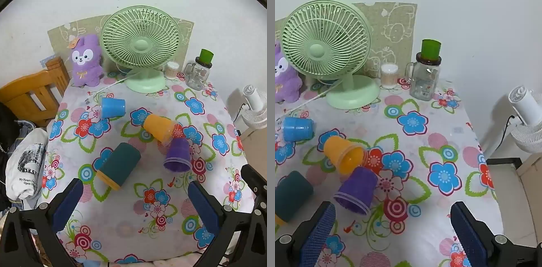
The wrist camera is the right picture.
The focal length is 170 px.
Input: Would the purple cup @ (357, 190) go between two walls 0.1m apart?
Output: yes
